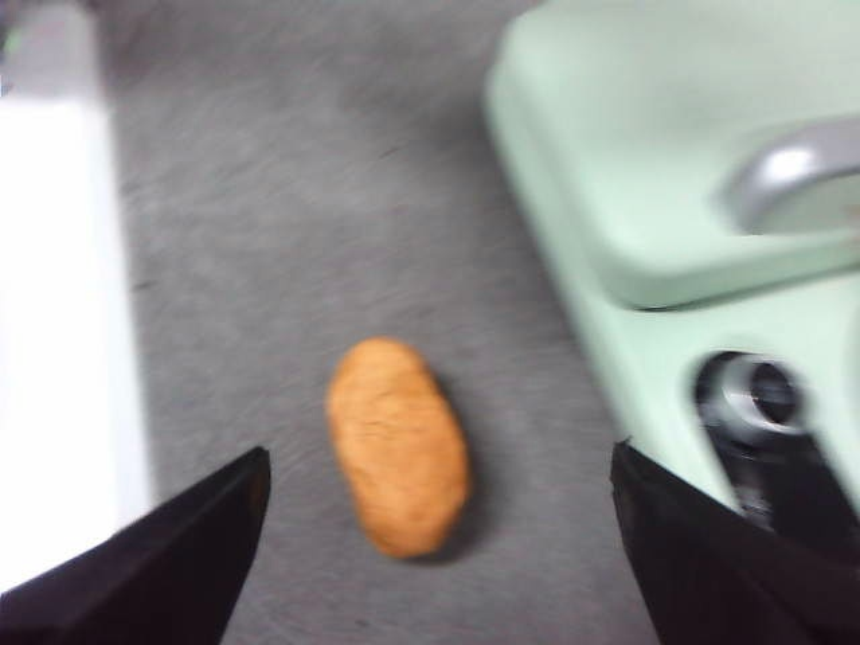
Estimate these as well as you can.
Distance, please: fingertips to the potato near (398,445). [millimeters] Roughly is fine.
=> 124 mm
